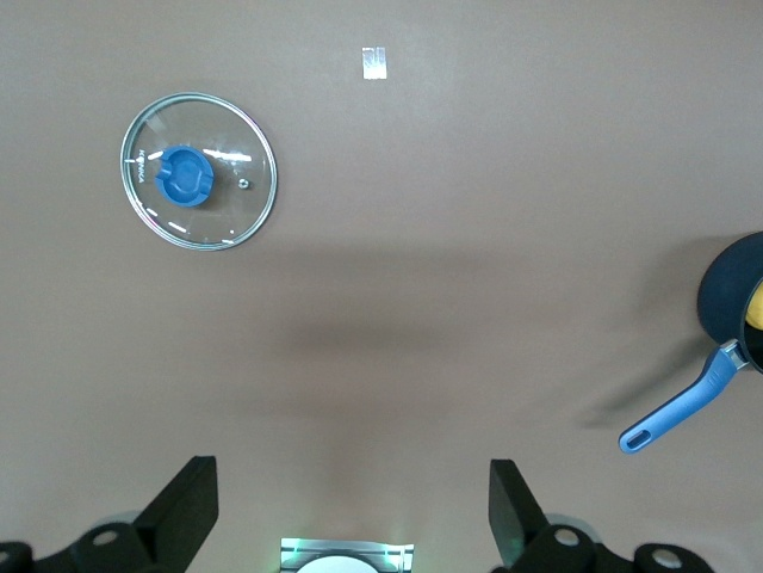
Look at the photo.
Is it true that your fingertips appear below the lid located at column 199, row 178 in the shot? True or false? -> True.
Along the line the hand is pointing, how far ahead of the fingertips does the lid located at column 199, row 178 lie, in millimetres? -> 336 millimetres more.
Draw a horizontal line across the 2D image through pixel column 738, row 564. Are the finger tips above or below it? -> The finger tips appear above pixel column 738, row 564 in the 2D image.
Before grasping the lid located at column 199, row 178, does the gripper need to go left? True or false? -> true
